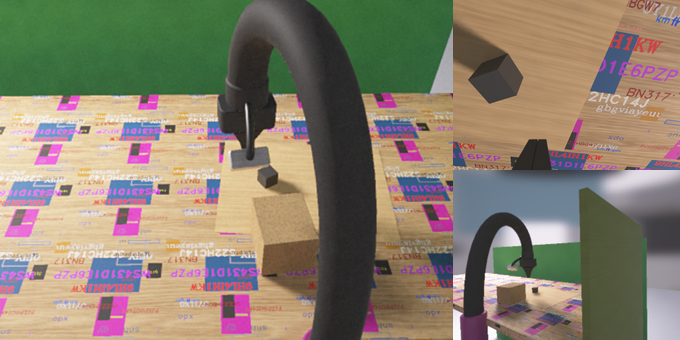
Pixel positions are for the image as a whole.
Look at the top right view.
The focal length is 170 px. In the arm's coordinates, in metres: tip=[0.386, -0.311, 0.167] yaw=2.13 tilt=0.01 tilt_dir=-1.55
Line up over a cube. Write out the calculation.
Cube: at (497, 79)
Going straight down, the gripper lands at: (550, 72)
Error right in the image ~ -0.043 m
Error up in the image ~ 0.010 m, after correcting for the viewing angle (in raw pixels, the point is below the landing spot)
Image right, in the arm's axes = (cos(yaw), sin(yaw)) = (cos(2.13), sin(2.13)) = (-0.531, 0.848)
Image up, in the arm's axes = (-sin(yaw), cos(yaw)) = (-0.848, -0.531)
Move = error right * image right + error up * image up = -0.043 * (-0.531, 0.848) + 0.010 * (-0.848, -0.531) = (0.014, -0.042) m
Target = tip + move = (0.386, -0.311) + (0.014, -0.042) = (0.400, -0.353) m
Distance to move = sqrt(0.014**2 + (-0.042)**2) = 0.044 m
Lined up before the move (within 0.02 m)? 0.044 >= 0.02, so no
